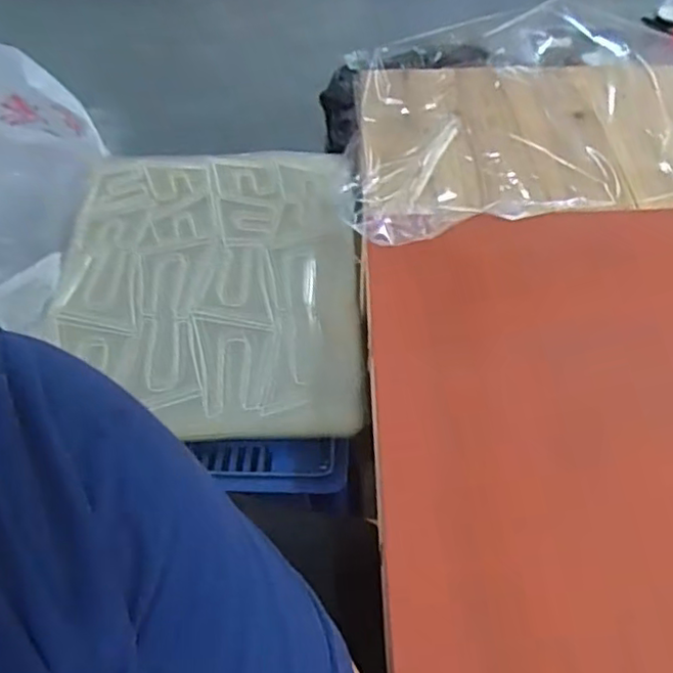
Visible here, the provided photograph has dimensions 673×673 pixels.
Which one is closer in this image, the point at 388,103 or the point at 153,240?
the point at 388,103

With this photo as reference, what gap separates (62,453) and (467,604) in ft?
1.400

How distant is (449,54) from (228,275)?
455mm

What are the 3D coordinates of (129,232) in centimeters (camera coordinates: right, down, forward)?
(-33.9, -17.0, 109.4)

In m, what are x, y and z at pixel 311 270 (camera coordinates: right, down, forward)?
(-0.038, -0.100, 1.010)

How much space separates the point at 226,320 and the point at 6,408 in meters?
0.788

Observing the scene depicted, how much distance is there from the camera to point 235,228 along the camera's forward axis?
3.544ft

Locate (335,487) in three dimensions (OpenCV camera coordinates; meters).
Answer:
(-0.001, 0.198, 0.877)

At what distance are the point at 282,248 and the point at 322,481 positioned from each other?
37.7cm

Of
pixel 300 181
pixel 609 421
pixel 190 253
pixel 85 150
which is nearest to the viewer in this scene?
pixel 609 421

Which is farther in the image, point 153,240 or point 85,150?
point 85,150

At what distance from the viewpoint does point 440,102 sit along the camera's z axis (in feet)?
2.960

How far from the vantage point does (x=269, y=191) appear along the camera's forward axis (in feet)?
3.808

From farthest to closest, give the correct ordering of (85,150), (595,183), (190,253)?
(85,150)
(190,253)
(595,183)

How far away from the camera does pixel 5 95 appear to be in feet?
4.649

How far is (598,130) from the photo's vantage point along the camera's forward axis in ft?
2.890

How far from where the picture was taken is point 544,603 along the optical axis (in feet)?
1.661

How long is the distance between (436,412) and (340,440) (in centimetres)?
30.3

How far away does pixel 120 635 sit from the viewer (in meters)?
0.182

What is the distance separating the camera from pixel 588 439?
0.524m

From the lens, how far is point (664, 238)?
0.693 m

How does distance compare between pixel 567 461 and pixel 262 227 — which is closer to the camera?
pixel 567 461

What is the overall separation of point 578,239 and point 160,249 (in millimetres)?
629
